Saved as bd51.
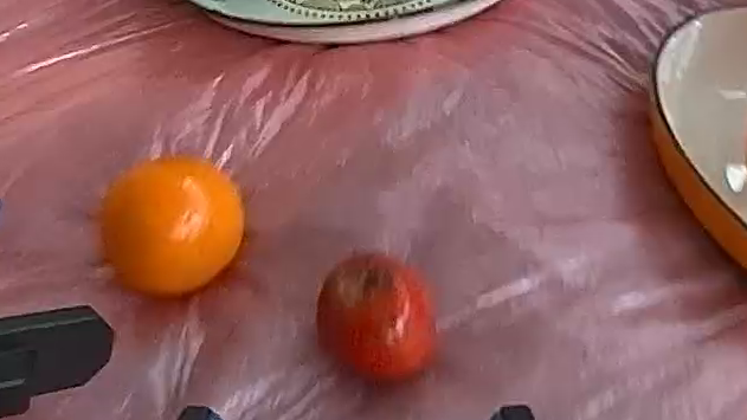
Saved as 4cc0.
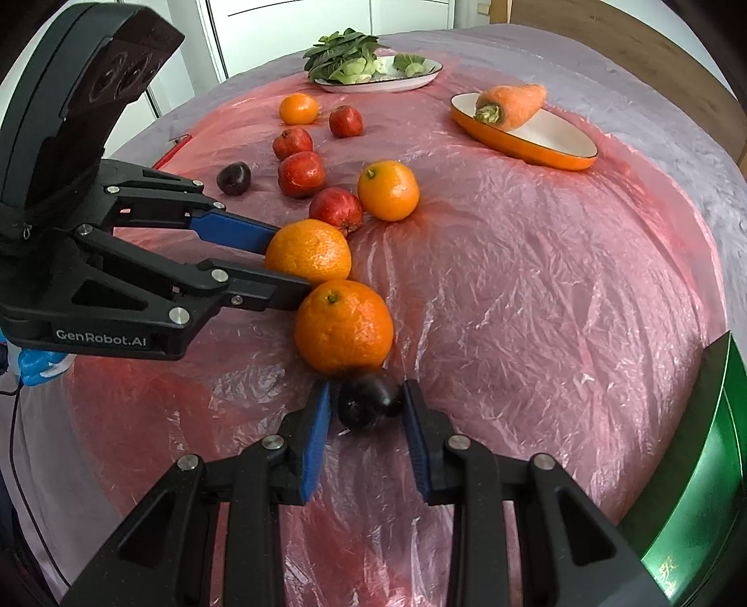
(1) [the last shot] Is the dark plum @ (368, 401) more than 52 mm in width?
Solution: No.
